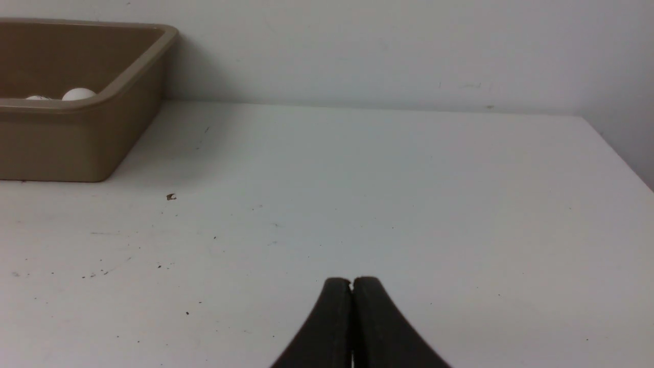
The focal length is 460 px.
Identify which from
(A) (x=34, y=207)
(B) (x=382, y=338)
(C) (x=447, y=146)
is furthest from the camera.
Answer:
(C) (x=447, y=146)

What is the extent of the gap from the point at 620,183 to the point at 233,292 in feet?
1.261

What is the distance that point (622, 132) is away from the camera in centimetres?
60.0

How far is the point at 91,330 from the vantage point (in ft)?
0.969

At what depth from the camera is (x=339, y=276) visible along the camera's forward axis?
347mm

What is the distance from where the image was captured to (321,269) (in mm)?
346

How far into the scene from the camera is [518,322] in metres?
0.313

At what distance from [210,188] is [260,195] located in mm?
47

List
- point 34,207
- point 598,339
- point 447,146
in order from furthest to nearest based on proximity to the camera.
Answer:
point 447,146 → point 34,207 → point 598,339

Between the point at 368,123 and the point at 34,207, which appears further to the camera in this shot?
the point at 368,123

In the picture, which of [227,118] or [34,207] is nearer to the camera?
[34,207]

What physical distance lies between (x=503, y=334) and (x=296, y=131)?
12.31 inches

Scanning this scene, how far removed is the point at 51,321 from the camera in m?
0.300

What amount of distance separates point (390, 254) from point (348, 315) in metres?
0.269

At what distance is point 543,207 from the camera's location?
1.381ft

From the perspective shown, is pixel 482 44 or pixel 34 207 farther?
pixel 482 44

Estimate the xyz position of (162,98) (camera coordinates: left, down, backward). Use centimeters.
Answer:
(21.8, -11.7, -58.2)

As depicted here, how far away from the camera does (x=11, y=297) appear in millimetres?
315

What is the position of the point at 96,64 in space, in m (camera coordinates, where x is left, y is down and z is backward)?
(0.277, -0.148, -0.538)

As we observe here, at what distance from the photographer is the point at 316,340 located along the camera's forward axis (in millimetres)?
85

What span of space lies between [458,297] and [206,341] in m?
0.173

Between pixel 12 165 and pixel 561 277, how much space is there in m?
0.464

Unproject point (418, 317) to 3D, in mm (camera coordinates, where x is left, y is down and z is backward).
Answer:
(-55, 84, -312)
